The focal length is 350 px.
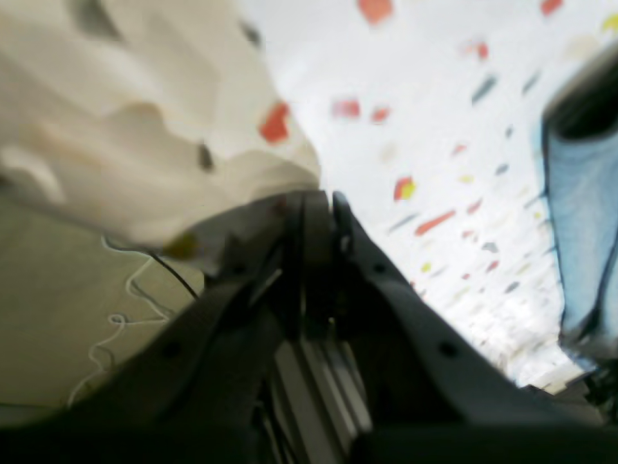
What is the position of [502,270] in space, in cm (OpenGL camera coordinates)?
(12.4, -2.5, -22.1)

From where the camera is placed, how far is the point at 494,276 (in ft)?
0.734

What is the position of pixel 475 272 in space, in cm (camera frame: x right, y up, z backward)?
(10.0, -2.4, -20.7)

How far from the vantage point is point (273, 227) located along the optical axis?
10.6 cm

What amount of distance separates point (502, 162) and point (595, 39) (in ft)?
0.153

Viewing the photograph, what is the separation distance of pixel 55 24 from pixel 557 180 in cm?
19.1

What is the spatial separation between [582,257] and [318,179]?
23.2cm

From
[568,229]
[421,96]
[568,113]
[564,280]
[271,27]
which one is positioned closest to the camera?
[271,27]

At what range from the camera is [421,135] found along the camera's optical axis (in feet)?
0.368

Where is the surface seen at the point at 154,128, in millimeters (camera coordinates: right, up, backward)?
(-34, 23, -78)

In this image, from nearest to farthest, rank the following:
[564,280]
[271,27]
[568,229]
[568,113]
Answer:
[271,27] → [568,113] → [568,229] → [564,280]

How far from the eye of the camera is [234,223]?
0.348 feet

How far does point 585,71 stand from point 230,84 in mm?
121

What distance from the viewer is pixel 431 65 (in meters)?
0.095

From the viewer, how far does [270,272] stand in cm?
9.0

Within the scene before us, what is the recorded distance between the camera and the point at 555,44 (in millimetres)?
105

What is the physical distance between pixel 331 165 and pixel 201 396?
7.2 cm

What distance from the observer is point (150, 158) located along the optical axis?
0.081 m

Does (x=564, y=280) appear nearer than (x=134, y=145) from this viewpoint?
No

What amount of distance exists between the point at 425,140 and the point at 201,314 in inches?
3.45

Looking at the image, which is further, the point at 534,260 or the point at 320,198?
the point at 534,260

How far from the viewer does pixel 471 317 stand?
0.262m

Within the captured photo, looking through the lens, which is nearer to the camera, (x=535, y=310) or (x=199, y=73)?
(x=199, y=73)
